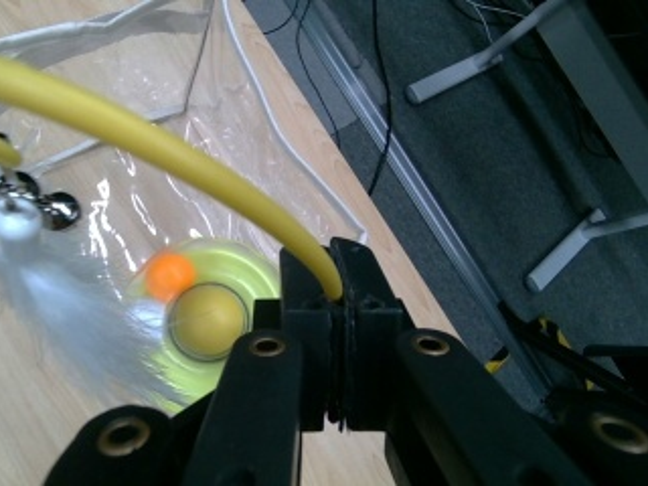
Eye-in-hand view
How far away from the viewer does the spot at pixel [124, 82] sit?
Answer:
about 18.6 inches
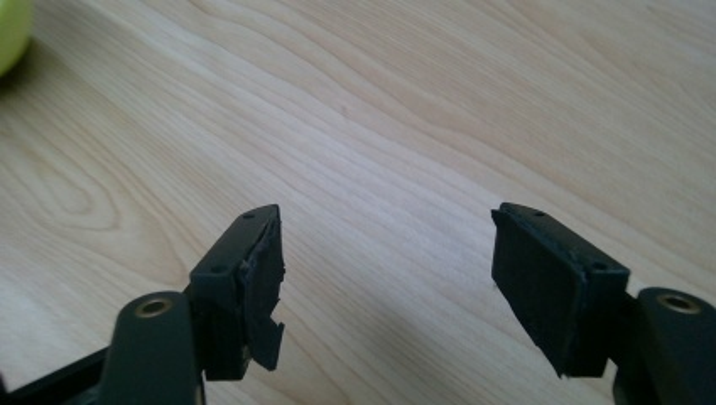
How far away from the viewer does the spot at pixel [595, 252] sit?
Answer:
about 2.8 inches
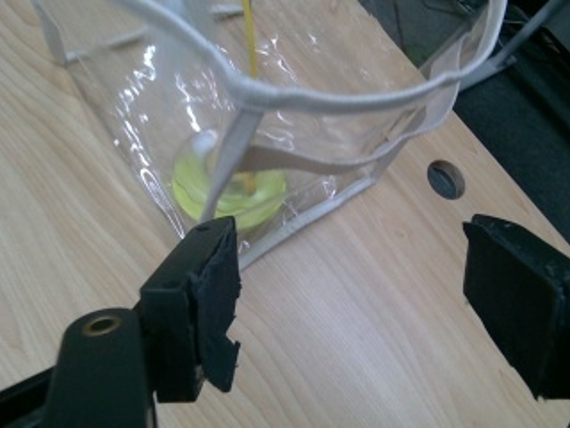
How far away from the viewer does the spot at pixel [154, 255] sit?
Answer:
about 12.2 inches
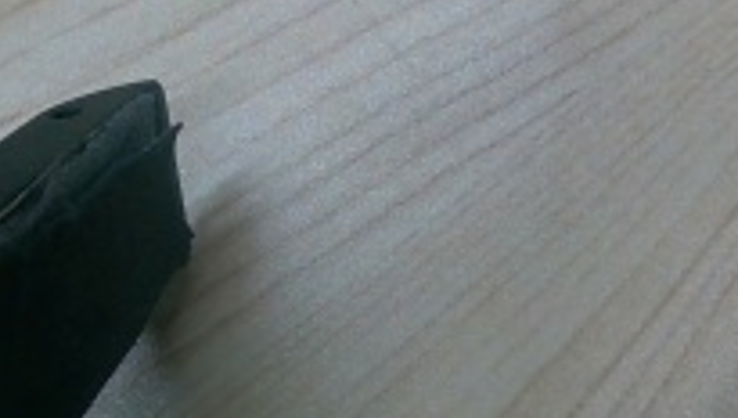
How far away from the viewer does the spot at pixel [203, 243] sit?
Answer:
about 4.2 inches
